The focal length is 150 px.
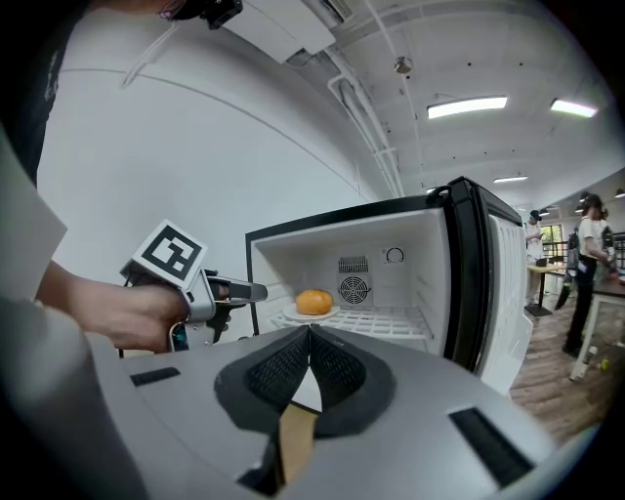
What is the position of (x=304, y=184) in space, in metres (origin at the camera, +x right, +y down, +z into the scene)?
(-0.069, -0.513, 1.084)

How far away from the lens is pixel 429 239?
0.655ft

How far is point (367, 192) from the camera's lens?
2.498 m

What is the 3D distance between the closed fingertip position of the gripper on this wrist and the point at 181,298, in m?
0.125

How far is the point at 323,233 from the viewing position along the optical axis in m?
0.254

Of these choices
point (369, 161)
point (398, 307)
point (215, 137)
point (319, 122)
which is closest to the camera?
point (398, 307)

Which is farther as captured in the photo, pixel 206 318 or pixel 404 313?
pixel 404 313

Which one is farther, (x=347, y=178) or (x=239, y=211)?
(x=347, y=178)

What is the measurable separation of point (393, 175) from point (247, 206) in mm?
3184

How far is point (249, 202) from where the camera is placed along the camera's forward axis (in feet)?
2.327

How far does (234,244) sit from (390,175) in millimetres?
3191

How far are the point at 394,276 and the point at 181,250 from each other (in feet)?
1.409

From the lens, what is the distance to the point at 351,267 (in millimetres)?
419

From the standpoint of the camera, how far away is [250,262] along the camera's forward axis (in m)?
0.329

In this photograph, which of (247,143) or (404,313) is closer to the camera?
(404,313)

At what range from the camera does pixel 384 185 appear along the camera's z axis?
11.003ft

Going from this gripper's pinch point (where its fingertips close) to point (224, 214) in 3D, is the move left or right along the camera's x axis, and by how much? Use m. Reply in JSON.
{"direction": "left", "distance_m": 0.397}

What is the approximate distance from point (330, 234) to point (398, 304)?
10.73 inches

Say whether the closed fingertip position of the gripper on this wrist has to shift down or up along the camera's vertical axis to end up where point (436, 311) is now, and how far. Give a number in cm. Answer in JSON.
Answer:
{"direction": "down", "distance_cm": 4.1}

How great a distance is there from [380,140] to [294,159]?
1640 millimetres

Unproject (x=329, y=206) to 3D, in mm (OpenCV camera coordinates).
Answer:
(156, -412, 1350)

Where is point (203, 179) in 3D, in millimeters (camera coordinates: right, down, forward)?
(-483, -314, 526)

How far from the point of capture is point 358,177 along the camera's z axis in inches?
87.08

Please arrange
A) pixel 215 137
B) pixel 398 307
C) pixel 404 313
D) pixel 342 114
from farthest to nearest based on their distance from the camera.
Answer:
pixel 342 114 > pixel 215 137 > pixel 398 307 > pixel 404 313

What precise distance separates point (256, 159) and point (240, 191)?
0.825 ft

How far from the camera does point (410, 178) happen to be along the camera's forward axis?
11.101ft

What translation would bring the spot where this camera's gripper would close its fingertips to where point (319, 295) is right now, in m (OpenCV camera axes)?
(0.023, 0.052, 0.226)
